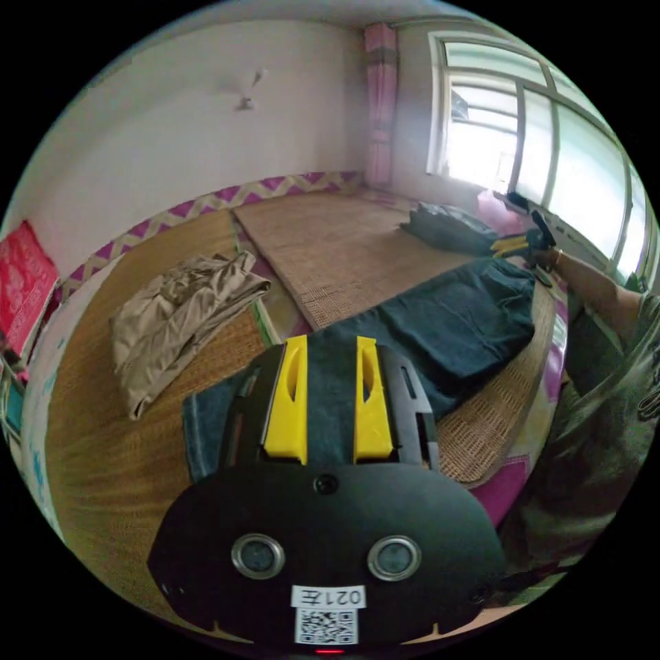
Please determine how far apart the spot at pixel column 261, row 330 and the spot at pixel column 471, row 371 are. Use centimetres. No need to be exact.
Estimated: 45 centimetres.

Measured from the camera, is the spot at pixel column 313, row 349 farther than the spot at pixel column 264, row 232? True or false?
False

Determine whether the spot at pixel column 471, row 371 or the spot at pixel column 277, row 326 is closer to the camera.
The nearer one is the spot at pixel column 471, row 371.

Quick one: depth of the spot at pixel column 321, row 264? Use centimetres. No need to be exact.
Its depth is about 62 centimetres.

Which object has the greater depth, the spot at pixel column 219, row 265 or the spot at pixel column 261, row 330?
the spot at pixel column 219, row 265

